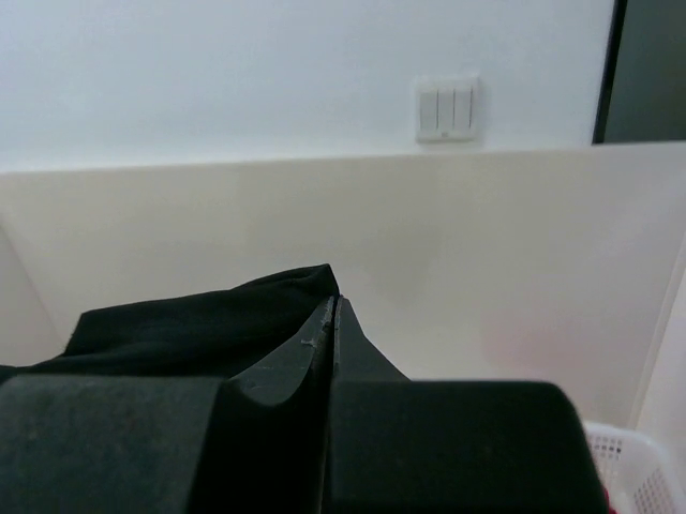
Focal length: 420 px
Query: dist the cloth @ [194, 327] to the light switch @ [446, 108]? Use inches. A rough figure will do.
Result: Approx. 20 in.
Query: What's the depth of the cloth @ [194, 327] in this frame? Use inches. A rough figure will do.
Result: Approx. 7 in.
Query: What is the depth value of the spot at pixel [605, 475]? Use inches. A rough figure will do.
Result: Approx. 26 in.
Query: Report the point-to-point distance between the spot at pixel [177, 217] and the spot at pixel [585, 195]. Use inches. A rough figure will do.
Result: Approx. 25 in.
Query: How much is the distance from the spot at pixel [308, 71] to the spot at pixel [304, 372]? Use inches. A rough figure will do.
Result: Approx. 23 in.
